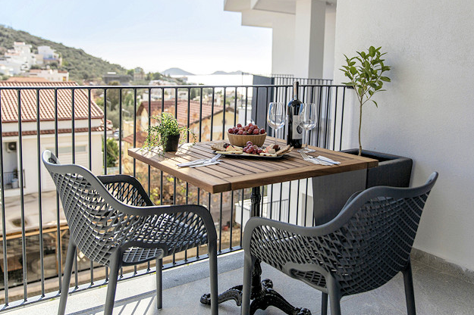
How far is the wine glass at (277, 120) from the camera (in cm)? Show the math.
Edges: (275, 101), (275, 139)
Physical size ≈ 19.3 cm
Size in the image = 139 - 101 = 38 px
Focal length ≈ 430 px
Depth = focal length * physical size / size in the image = 430 * 19.3 / 38 = 218.4 cm
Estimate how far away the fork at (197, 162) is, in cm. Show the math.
Edges: (177, 166), (221, 155)
Physical size ≈ 20.0 cm
Size in the image = sqrt((221 - 177)^2 + (166 - 155)^2) = 45 px
Depth = focal length * physical size / size in the image = 430 * 20.0 / 45 = 191.1 cm
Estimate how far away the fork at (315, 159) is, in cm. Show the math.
Edges: (299, 153), (331, 165)
Physical size ≈ 16.3 cm
Size in the image = sqrt((331 - 299)^2 + (165 - 153)^2) = 34 px
Depth = focal length * physical size / size in the image = 430 * 16.3 / 34 = 206.1 cm
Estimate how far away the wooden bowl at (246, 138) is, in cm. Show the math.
Edges: (228, 140), (265, 140)
Physical size ≈ 18.7 cm
Size in the image = 265 - 228 = 37 px
Depth = focal length * physical size / size in the image = 430 * 18.7 / 37 = 217.3 cm
